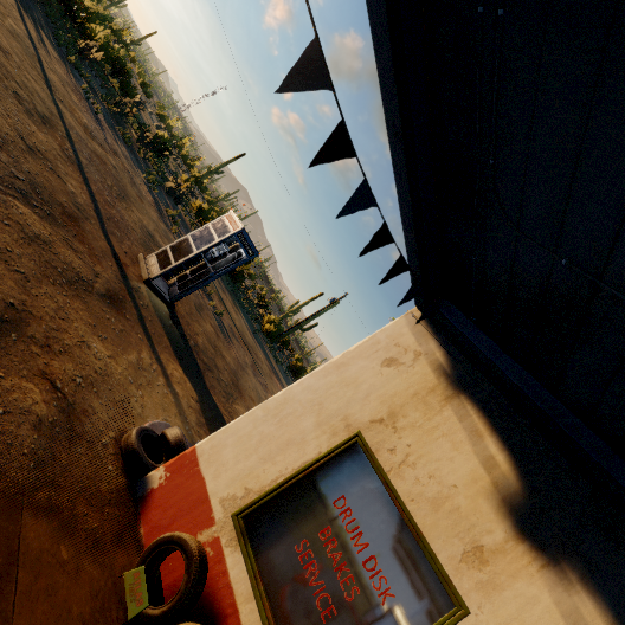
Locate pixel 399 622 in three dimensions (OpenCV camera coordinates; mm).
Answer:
(726, 2533, 3227)

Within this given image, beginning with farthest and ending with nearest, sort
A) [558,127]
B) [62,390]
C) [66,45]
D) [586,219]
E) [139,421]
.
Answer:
[66,45] > [139,421] > [62,390] > [586,219] > [558,127]

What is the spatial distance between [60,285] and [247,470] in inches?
148

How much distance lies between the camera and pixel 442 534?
3428mm

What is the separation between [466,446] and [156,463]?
12.8ft

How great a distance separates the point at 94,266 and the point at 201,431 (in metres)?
3.63

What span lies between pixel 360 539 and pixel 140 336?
5366mm

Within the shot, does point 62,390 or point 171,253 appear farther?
point 171,253

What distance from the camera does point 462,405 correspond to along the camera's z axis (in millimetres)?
4018

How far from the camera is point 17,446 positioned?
340 centimetres

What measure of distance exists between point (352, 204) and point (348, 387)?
2364 millimetres

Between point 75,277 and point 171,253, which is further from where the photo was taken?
point 171,253

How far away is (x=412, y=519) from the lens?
3.55 meters

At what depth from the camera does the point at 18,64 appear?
8985 mm

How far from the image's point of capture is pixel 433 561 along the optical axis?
3.32 meters

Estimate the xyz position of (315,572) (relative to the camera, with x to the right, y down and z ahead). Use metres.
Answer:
(0.04, 2.37, 3.62)

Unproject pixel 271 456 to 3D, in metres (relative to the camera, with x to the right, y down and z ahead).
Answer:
(-0.44, 1.59, 4.35)

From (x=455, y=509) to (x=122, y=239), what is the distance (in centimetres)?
921

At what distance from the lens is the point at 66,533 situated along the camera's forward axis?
344 cm

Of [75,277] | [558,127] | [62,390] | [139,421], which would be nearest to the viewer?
[558,127]

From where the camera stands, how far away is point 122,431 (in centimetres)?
504

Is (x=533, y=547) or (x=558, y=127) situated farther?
(x=533, y=547)

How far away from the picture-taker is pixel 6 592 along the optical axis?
270cm
